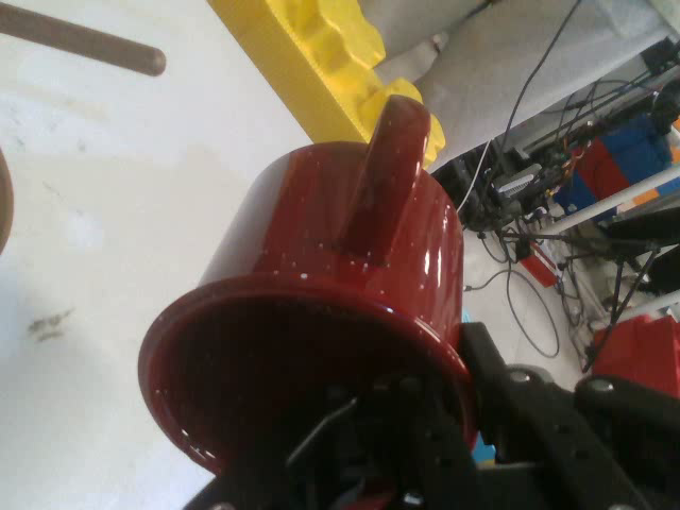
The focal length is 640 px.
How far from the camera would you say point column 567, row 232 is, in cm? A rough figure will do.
The distance between the lens and point column 567, row 232 is 269 centimetres.
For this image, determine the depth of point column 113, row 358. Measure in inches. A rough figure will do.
The estimated depth of point column 113, row 358 from the camera is 14 inches.
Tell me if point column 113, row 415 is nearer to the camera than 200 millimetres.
No.
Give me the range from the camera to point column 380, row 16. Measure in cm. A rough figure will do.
The depth of point column 380, row 16 is 98 centimetres.
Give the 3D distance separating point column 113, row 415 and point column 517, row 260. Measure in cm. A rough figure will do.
The real-world distance between point column 113, row 415 and point column 517, row 260 is approximately 199 centimetres.
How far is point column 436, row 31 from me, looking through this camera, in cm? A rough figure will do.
Point column 436, row 31 lies at roughly 100 centimetres from the camera.
